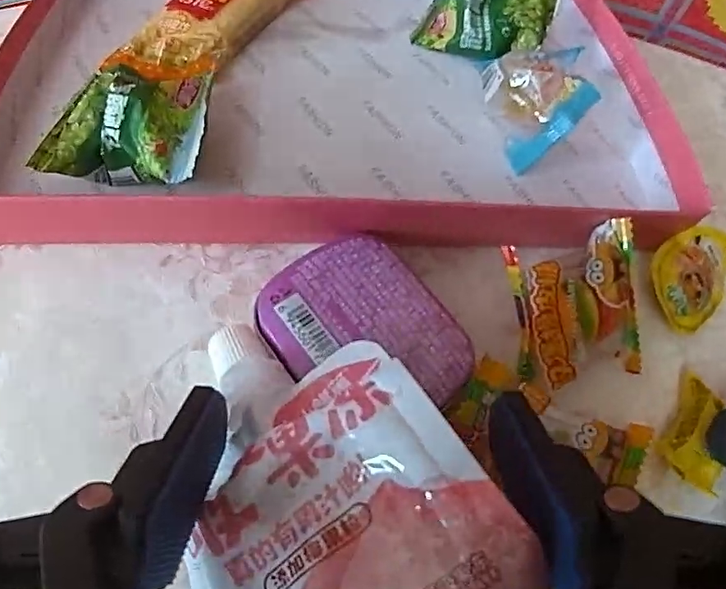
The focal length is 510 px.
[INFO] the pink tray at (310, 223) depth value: 14.8 centimetres
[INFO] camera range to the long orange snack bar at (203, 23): 17.6 centimetres
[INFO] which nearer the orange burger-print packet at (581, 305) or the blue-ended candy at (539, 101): The orange burger-print packet
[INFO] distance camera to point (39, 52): 17.5 centimetres
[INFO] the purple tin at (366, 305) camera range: 13.9 centimetres
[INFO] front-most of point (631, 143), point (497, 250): Point (497, 250)
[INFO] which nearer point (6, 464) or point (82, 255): Point (6, 464)
